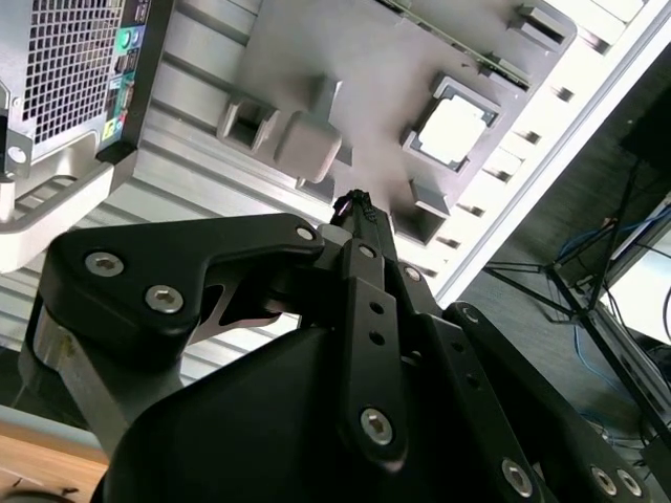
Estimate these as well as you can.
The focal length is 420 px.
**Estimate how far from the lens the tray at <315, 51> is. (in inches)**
roughly 12.5in

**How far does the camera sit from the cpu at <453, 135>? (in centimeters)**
roughly 33.2cm

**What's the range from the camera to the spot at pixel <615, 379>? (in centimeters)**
roughly 166.1cm

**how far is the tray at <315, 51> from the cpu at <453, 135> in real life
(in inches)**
roughly 5.0in

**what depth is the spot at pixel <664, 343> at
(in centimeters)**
roughly 147.7cm

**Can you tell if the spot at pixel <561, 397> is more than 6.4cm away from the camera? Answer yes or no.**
yes

